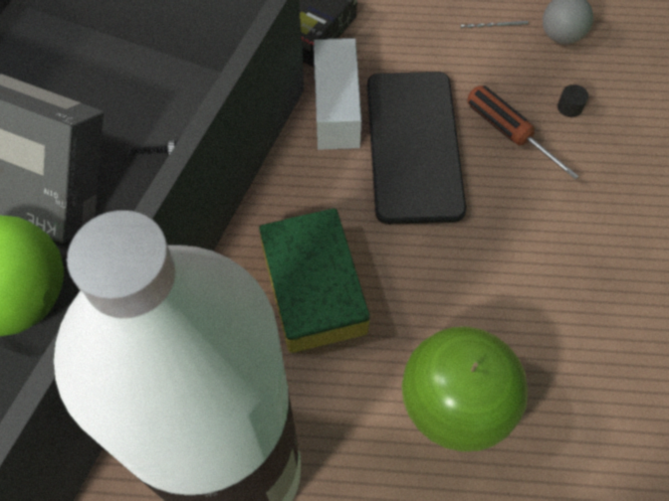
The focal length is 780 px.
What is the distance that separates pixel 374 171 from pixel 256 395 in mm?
343

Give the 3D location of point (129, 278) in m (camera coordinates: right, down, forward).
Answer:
(-0.061, 0.008, 0.230)

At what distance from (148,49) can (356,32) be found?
18.3 cm

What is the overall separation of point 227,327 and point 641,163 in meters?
0.456

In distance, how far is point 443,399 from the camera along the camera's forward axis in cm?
46.4

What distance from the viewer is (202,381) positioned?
0.889 feet

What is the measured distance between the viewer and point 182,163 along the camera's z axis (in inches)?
18.82

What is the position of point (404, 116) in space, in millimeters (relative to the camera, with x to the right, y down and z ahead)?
(57, -109, 632)

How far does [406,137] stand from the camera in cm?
62.3

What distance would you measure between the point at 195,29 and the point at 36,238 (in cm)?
22.1

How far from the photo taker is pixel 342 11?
0.660 meters

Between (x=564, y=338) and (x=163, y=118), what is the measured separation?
0.359 metres

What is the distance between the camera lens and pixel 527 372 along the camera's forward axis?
54.1cm

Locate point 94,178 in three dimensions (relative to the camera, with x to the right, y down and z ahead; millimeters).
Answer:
(-177, -53, 567)

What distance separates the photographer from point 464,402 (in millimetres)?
461

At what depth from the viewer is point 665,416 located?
52.7 centimetres

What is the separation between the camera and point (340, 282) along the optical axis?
0.537m
